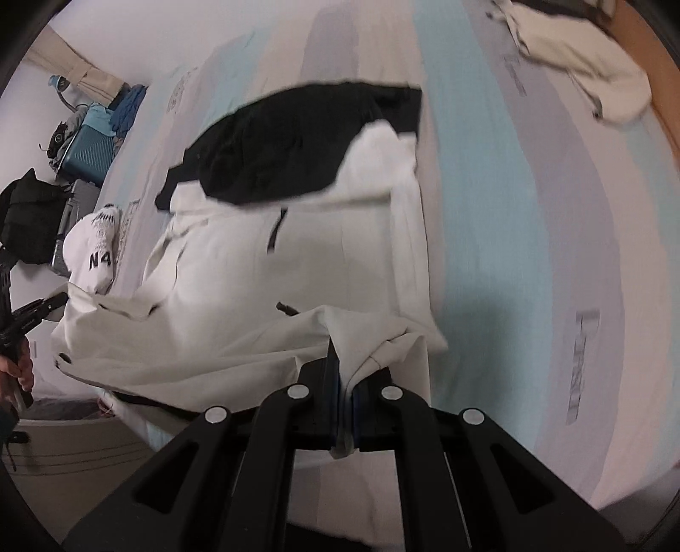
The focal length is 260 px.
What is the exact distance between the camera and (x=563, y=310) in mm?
219

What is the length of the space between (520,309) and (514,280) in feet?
0.111

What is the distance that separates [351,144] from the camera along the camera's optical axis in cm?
35.1

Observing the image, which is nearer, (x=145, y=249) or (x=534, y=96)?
(x=534, y=96)

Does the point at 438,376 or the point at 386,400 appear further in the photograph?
the point at 438,376

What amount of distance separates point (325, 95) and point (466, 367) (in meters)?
0.475

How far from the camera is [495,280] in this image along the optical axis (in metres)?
0.256

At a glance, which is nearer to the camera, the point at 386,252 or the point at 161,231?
the point at 386,252

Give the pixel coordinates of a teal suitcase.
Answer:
(92,149)

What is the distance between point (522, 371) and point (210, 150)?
642 mm

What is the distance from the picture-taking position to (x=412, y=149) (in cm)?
31.7

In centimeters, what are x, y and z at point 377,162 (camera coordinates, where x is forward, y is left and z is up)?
(32.6, -4.4, 15.3)

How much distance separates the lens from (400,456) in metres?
0.055

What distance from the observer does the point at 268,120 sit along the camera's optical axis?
414mm

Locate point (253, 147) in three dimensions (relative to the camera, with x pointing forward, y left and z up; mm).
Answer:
(412, 164, 232)

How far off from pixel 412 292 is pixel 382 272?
1.59 inches

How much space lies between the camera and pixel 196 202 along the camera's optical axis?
417 mm

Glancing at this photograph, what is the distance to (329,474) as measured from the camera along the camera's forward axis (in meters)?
0.271
